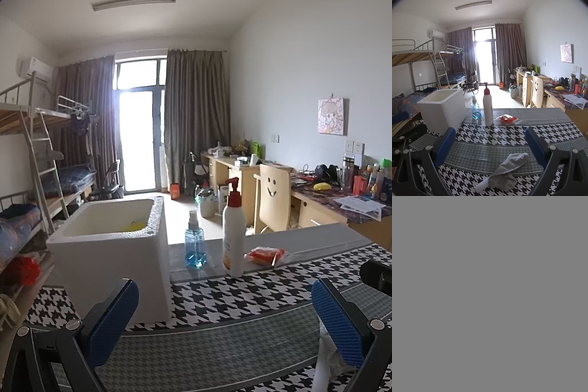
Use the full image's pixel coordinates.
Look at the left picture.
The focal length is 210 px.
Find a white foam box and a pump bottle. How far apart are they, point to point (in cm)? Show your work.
White foam box: at (114, 258), depth ~ 22.6 cm
Pump bottle: at (234, 234), depth ~ 36.7 cm
Offset across the image ~ 15.2 cm
Depth offset = 36.7 - 22.6 = 14.1 cm
Total distance = sqrt(offset across the image**2 + depth offset**2) = sqrt(15.2**2 + 14.1**2) = 20.7 cm
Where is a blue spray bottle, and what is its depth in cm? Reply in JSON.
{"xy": [195, 244], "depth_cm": 40.9}
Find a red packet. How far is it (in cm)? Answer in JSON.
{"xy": [265, 255], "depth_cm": 43.7}
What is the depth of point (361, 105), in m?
0.99
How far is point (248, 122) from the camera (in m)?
2.70
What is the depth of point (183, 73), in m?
2.86
